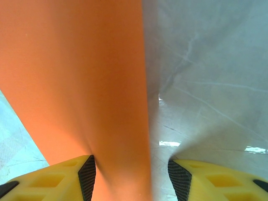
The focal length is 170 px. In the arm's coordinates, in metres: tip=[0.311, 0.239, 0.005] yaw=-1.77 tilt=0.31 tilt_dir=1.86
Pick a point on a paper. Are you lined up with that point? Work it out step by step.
Paper: at (84, 75)
Spot straight below the gripper: (134, 163)
Offset right in the picture ~ -0.017 m
Offset up in the picture ~ 0.055 m
Picture right, in the arm's axes = (cos(yaw), sin(yaw)) = (cos(-1.77), sin(-1.77)) = (-0.198, -0.980)
Picture up, in the arm's axes = (-sin(yaw), cos(yaw)) = (0.980, -0.198)
Move = offset right * picture right + offset up * picture up = -0.017 * (-0.198, -0.980) + 0.055 * (0.980, -0.198) = (0.057, 0.006) m
Target = tip + move = (0.311, 0.239) + (0.057, 0.006) = (0.368, 0.245) m
Distance to move = sqrt(0.057**2 + 0.006**2) = 0.057 m
Lined up (within 0.02 m)? 0.057 >= 0.02, so no
